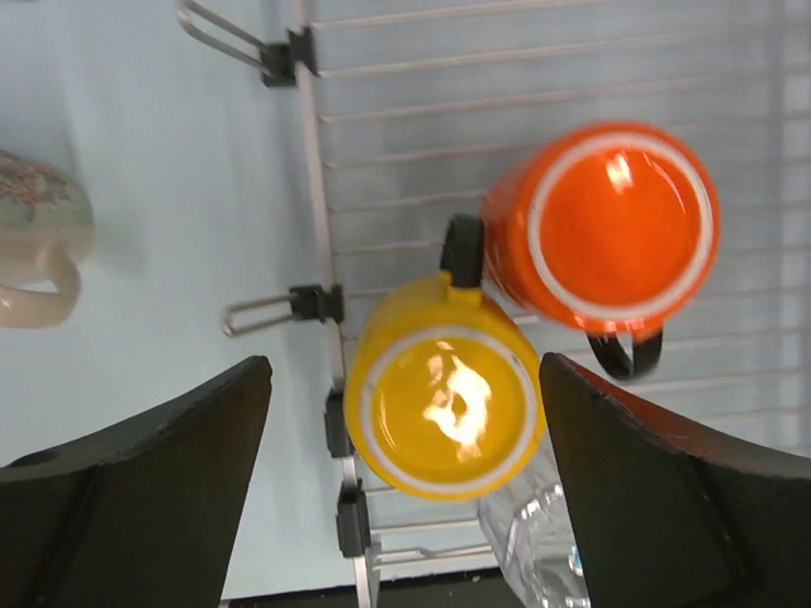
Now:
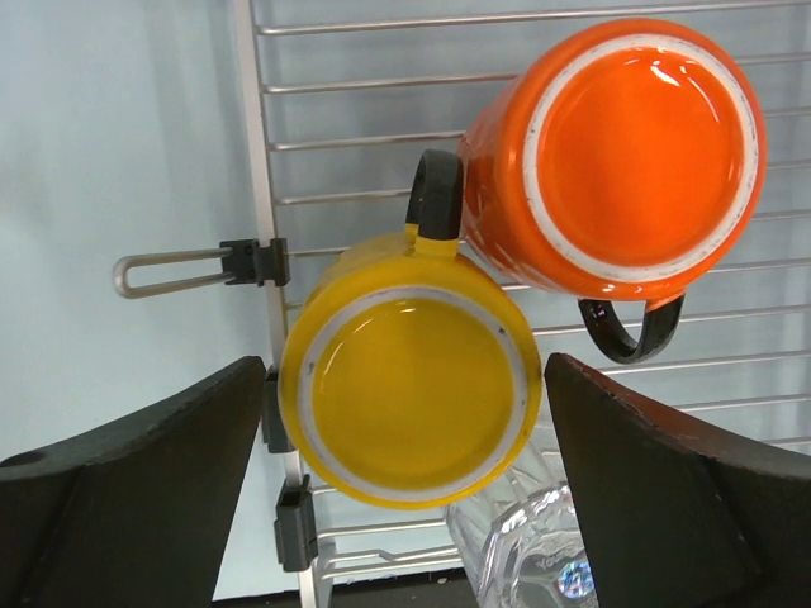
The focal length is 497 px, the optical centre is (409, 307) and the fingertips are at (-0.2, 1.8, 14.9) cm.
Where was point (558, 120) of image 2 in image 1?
[554, 197]
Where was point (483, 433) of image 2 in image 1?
[503, 439]
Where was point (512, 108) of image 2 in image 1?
[520, 188]
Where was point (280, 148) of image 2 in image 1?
[336, 209]
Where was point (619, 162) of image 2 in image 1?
[602, 228]
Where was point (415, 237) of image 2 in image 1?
[447, 286]
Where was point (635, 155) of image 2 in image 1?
[615, 223]
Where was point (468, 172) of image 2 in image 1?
[488, 231]
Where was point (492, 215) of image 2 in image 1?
[506, 267]
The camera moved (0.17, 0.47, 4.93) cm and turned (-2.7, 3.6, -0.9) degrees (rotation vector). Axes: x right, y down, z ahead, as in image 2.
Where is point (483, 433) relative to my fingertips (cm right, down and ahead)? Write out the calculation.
In image 1: (503, 439)
Lens distortion: small
Corrected for the turn = (503, 439) rotated by (2.7, -3.6, 0.9) degrees = (468, 414)
Parallax in y = 414 - 433 = -19 px
Pixels from centre = 414 - 307 = 107 px
Depth = (focal length * move down - pixels from centre * move ahead) / parallax = (497 * 0.47 - 107 * 4.93) / (-19) = (233.59 - 527.51) / (-19) = -293.92 / (-19) = 15.5 cm
Right of the camera = (x - centre x) * depth / focal length = (483 - 409) * 15.5 / 497 = 2.3 cm
Down from the camera = (y - centre y) * depth / focal length = (433 - 307) * 15.5 / 497 = 3.9 cm
Offset = (right, down, depth) - fingertips = (2.3, 3.9, 15.5) - (-0.2, 1.8, 14.9) = (2.5, 2.1, 0.6) cm
Is that point where the fingertips would close? no
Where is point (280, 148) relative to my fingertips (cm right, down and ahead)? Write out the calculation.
In image 1: (336, 209)
Lens distortion: small
Corrected for the turn = (336, 209) rotated by (2.7, -3.6, 0.9) degrees = (305, 182)
Parallax in y = 182 - 148 = 34 px
Pixels from centre = 182 - 307 = -125 px
Depth = (focal length * move down - pixels from centre * move ahead) / parallax = (497 * 0.47 - (-125) * 4.93) / 34 = (233.59 - (-616.25)) / 34 = 849.84 / 34 = 25.0 cm
Right of the camera = (x - centre x) * depth / focal length = (280 - 409) * 25.0 / 497 = -6.5 cm
Down from the camera = (y - centre y) * depth / focal length = (148 - 307) * 25.0 / 497 = -8.0 cm
Offset = (right, down, depth) - fingertips = (-6.5, -8.0, 25.0) - (-0.2, 1.8, 14.9) = (-6.3, -9.8, 10.1) cm
Is that point where the fingertips would close? no
